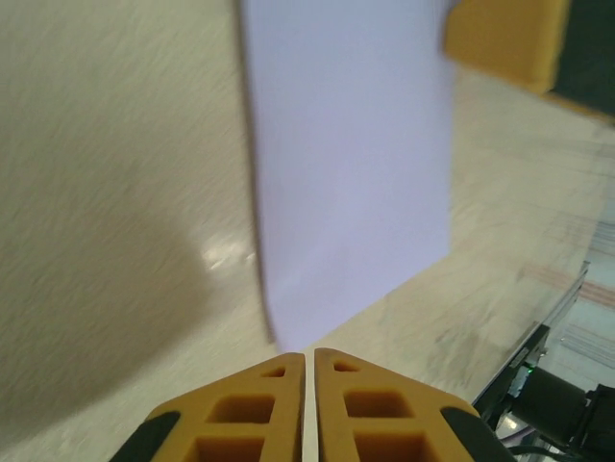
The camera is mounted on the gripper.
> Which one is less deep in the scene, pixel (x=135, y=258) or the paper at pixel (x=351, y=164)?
Pixel (x=135, y=258).
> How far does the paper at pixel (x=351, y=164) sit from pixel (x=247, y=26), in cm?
5.3 cm.
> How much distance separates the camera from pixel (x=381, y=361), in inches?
7.3 in.
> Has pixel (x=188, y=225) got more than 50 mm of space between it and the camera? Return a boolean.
True
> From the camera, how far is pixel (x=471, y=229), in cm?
20.9 cm.
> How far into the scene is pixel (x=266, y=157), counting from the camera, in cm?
9.7 cm.
